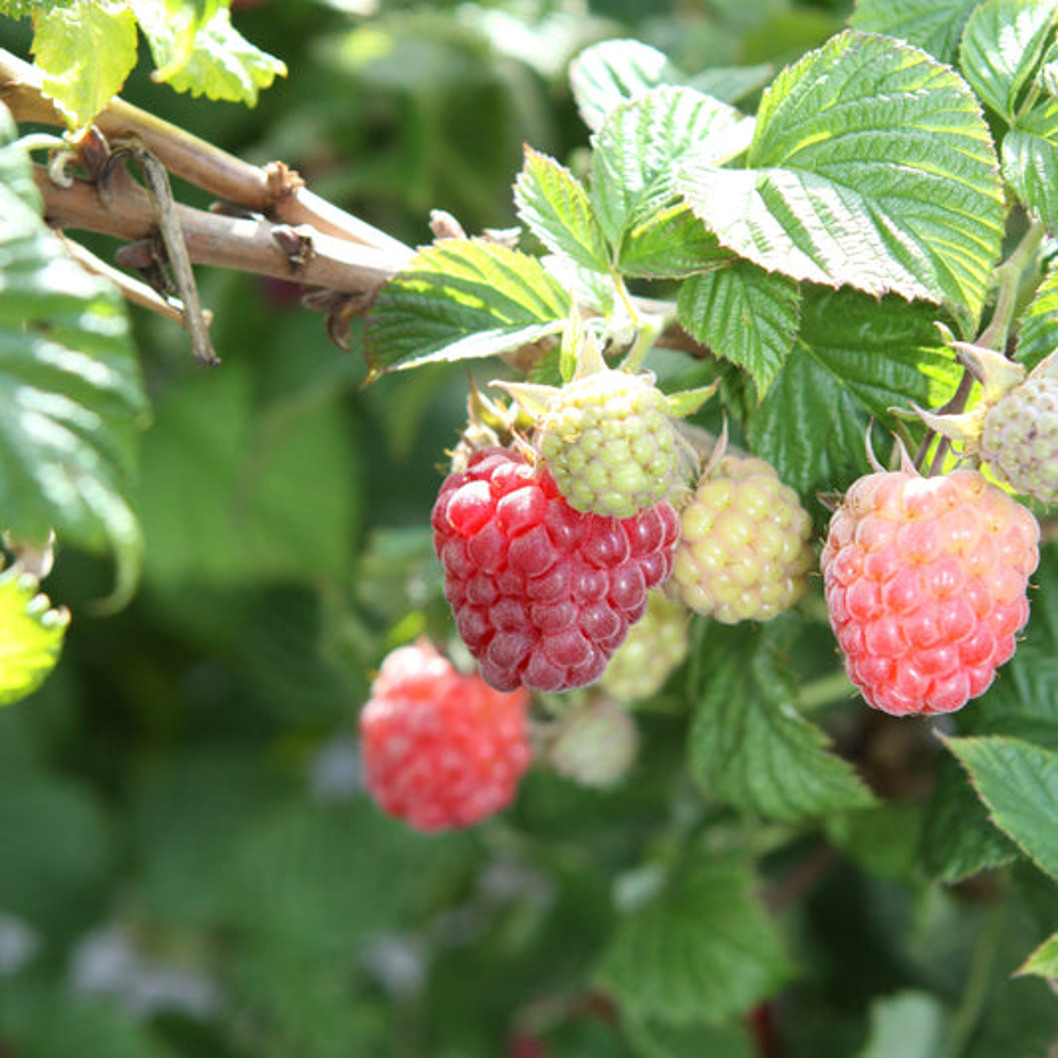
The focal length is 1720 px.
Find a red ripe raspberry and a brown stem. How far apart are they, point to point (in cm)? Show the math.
Red ripe raspberry: at (542, 572), depth ≈ 15.0 cm
Brown stem: at (221, 239), depth ≈ 15.5 cm
Offset in the image plane ≈ 4.2 cm
Depth offset = 15.5 − 15.0 = 0.5 cm
Distance = √(offset in the image plane² + depth offset²) = √(4.2² + 0.5²) = 4.2 cm
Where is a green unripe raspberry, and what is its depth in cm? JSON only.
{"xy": [743, 544], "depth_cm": 15.5}
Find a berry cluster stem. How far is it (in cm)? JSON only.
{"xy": [991, 332], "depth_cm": 15.2}
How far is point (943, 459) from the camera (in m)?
0.153
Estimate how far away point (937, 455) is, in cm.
15.2
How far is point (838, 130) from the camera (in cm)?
15.6
